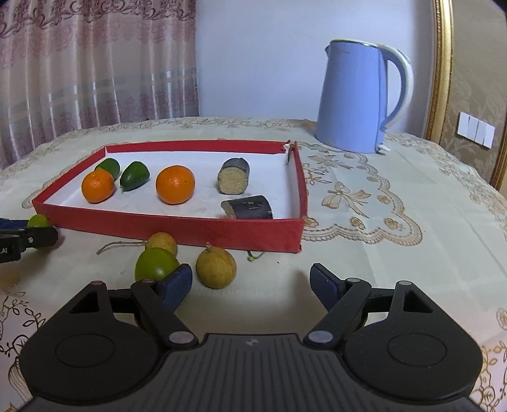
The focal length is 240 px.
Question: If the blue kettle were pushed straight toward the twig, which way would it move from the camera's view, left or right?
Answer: Left

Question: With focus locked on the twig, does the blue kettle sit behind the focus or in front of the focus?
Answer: Behind the focus

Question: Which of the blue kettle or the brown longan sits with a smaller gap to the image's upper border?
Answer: The blue kettle

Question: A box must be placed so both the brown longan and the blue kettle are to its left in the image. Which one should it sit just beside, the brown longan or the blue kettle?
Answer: The blue kettle

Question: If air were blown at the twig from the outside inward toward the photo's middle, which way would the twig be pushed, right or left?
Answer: Right

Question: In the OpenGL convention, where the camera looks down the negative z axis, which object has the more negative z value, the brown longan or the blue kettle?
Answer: The blue kettle

